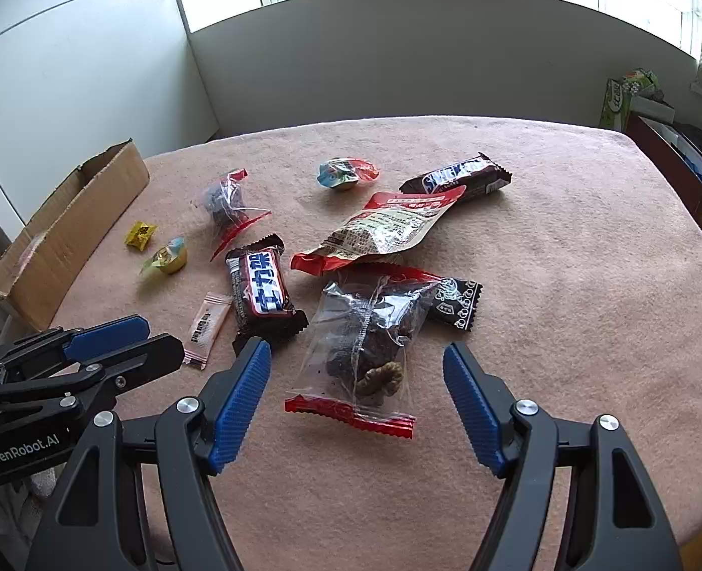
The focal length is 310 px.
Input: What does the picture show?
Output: Black robot grippers with blue pads are in front of a pinkish fabric-covered surface holding assorted wrapped snacks, with a cardboard box at the left and a grey partition behind.
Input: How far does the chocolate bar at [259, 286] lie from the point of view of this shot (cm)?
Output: 15.7 centimetres from the camera.
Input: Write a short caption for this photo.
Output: Robot grippers reach toward wrapped snacks and sweets scattered on a pinkish cloth.
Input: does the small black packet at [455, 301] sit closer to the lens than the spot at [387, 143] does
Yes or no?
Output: Yes.
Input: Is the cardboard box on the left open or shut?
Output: The cardboard box is open at the top.
